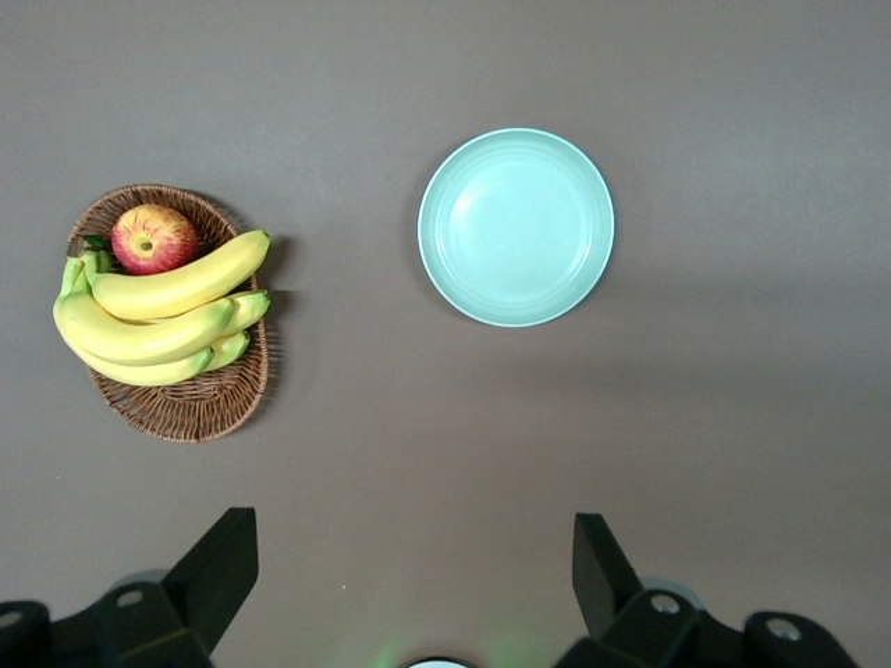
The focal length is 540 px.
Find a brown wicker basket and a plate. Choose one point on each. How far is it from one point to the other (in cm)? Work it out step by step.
Brown wicker basket: at (202, 409), depth: about 61.0 cm
Plate: at (515, 221), depth: about 56.1 cm
Offset in the image plane: about 40.4 cm
Depth offset = 61.0 - 56.1 = 4.9 cm
Straight-line distance = sqrt(offset in the image plane^2 + depth offset^2) = sqrt(40.4^2 + 4.9^2) = 40.7 cm
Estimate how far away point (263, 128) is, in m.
0.552
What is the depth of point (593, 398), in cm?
61.1
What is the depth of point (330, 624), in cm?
69.2
